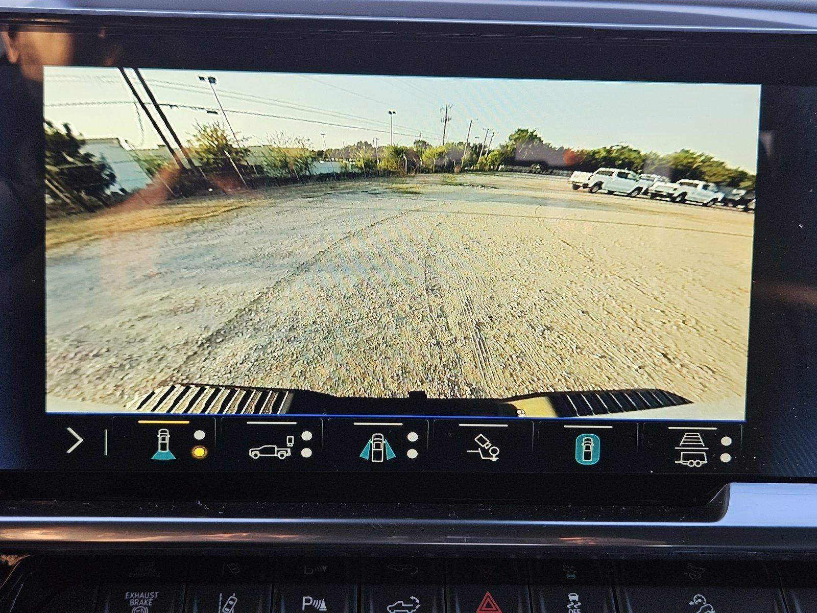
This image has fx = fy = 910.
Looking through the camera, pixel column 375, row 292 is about thirty-six centimetres away.
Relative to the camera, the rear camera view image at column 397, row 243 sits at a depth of thirty-six centimetres.
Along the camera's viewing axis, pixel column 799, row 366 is thirty-six centimetres out.
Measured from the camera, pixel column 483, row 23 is thirty-five centimetres away.
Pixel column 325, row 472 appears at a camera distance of thirty-six centimetres.
